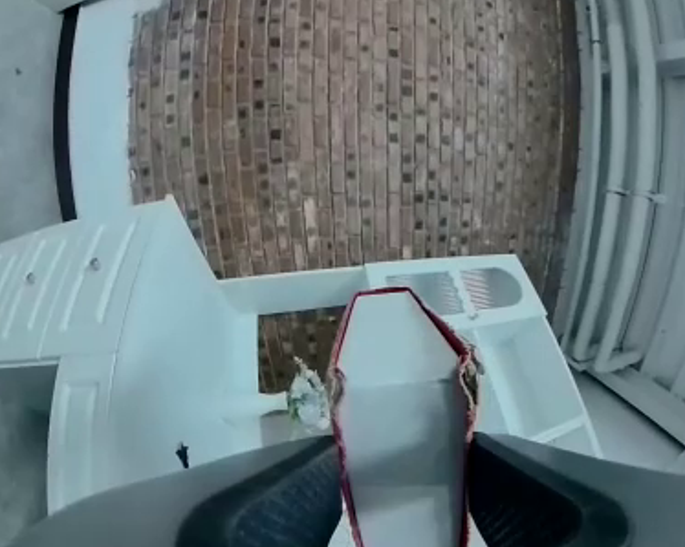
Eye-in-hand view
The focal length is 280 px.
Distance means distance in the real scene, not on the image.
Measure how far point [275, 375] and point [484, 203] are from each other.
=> 1.40 metres.
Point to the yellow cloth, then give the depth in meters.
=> Not in the image.
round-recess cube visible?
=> Nope.
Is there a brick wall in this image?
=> Yep.
